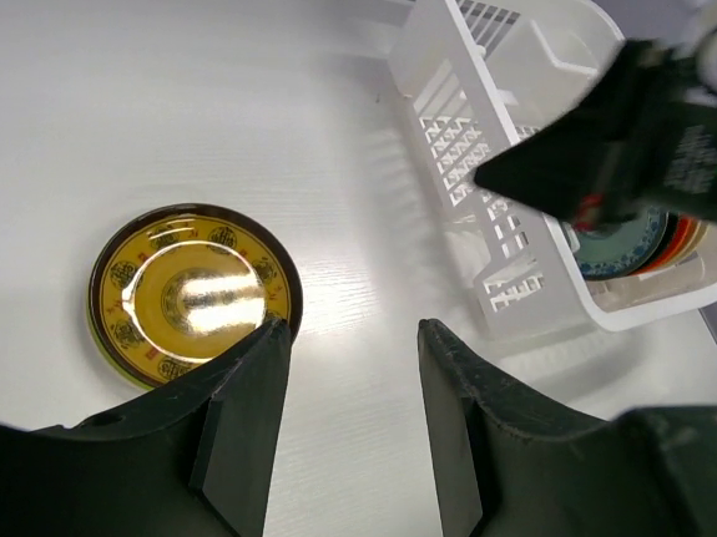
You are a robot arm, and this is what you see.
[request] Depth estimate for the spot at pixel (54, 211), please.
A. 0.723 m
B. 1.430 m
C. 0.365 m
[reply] C.
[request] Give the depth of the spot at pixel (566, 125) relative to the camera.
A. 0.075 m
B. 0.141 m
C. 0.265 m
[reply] C.
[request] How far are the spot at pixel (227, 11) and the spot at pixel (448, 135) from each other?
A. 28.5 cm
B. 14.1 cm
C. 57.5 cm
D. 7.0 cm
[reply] A.
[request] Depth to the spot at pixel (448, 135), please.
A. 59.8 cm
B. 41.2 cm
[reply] A.
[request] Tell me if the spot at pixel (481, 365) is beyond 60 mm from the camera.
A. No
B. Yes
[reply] B.
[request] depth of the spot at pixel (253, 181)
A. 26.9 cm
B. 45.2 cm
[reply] B.
